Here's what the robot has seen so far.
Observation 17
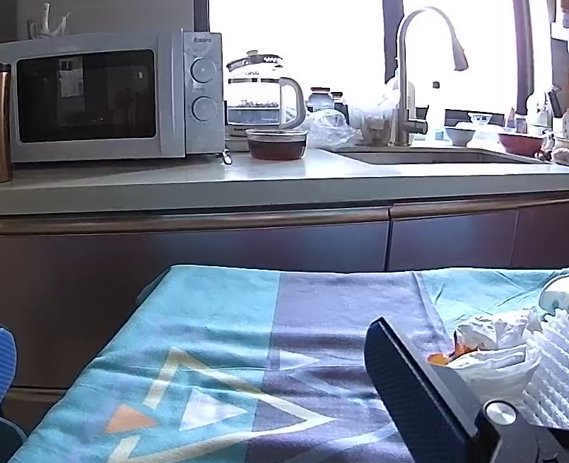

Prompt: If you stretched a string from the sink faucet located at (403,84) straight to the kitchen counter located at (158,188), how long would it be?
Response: Somewhere around 0.893 m.

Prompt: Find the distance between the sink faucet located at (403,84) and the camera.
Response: The camera is 1.222 m from the sink faucet located at (403,84).

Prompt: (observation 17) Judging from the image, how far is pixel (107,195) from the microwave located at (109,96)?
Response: Close to 0.241 m.

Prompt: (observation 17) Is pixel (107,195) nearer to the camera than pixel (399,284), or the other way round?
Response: Pixel (399,284) is nearer the lens.

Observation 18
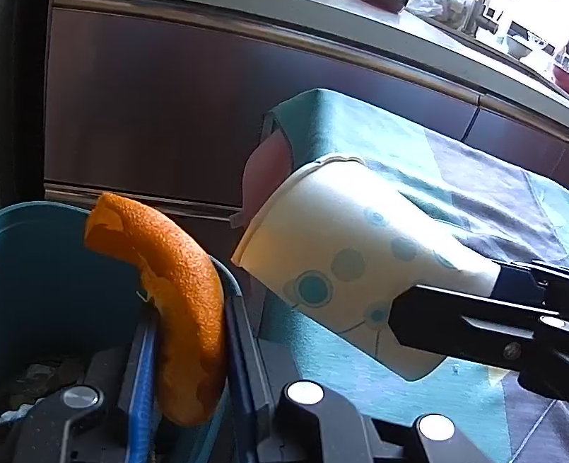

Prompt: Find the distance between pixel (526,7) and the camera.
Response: Looks like 1.312 m.

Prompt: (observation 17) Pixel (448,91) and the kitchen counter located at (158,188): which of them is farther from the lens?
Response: Pixel (448,91) sits farther back.

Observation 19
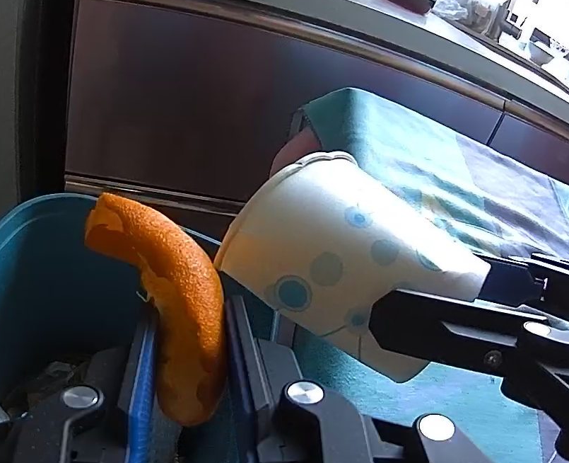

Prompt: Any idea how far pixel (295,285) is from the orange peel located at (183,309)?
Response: They're about 0.040 m apart.

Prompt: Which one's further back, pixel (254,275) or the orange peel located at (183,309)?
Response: Pixel (254,275) is further.

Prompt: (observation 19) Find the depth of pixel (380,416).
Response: I'd estimate 0.175 m.

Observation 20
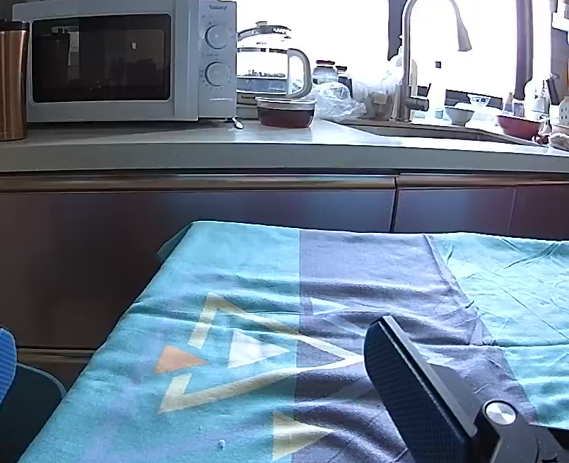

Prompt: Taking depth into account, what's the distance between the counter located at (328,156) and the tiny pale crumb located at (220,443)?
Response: It's about 0.562 m.

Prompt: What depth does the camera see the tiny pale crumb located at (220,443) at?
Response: It's about 0.212 m away.

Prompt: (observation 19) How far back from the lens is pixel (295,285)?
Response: Roughly 0.136 m from the viewpoint.

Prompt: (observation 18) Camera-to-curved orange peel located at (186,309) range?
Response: Estimated at 0.108 m.

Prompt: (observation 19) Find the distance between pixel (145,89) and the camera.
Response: The camera is 0.565 m from pixel (145,89).

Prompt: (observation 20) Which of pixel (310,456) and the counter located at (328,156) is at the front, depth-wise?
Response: Pixel (310,456), it seems.

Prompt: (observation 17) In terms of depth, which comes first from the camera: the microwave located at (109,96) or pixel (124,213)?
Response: Pixel (124,213) is closest.

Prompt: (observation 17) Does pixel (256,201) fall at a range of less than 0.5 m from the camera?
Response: no

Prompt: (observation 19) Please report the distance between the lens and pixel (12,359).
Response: 0.280 m from the camera.

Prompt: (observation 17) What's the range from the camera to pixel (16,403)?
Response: 0.646 m.

